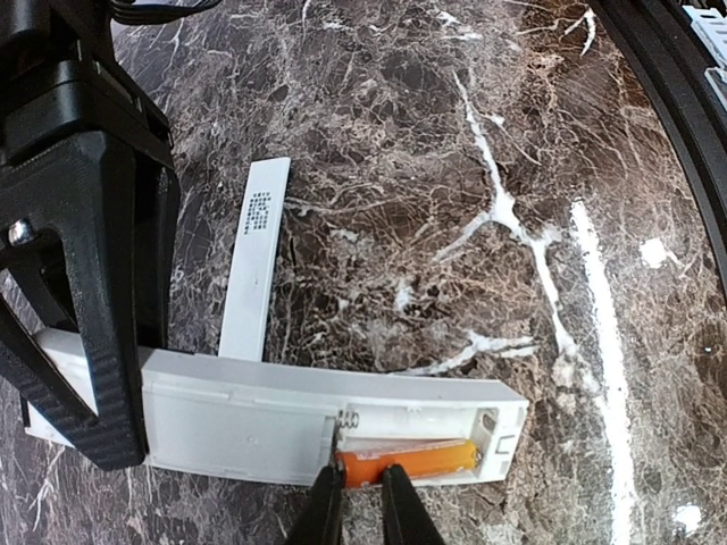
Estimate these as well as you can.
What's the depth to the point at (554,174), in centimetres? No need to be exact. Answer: 18 cm
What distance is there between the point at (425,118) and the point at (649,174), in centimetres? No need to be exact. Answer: 13 cm
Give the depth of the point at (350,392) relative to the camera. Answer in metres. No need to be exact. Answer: 0.10 m
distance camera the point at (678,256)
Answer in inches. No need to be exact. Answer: 6 in
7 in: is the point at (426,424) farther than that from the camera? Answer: No
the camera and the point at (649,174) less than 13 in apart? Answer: Yes
